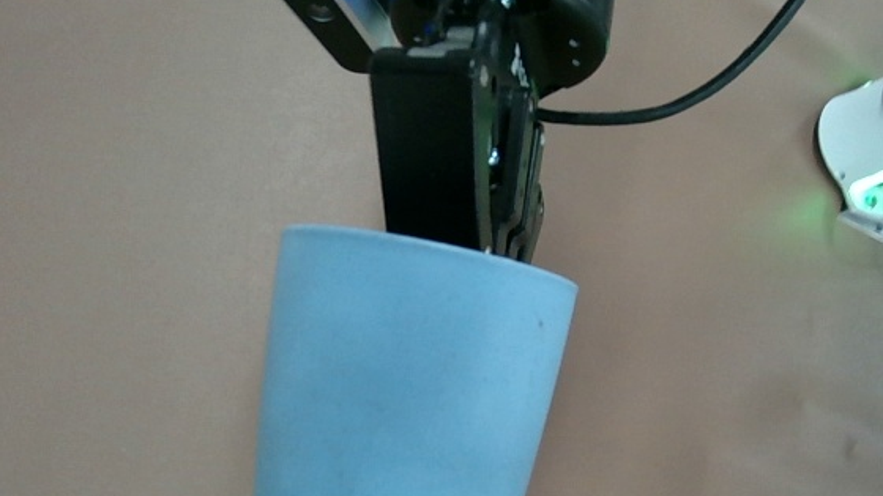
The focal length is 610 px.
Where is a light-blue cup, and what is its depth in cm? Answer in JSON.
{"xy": [415, 350], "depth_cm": 12.6}
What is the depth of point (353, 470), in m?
0.130
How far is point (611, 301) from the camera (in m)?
0.604
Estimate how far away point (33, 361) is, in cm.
42.9
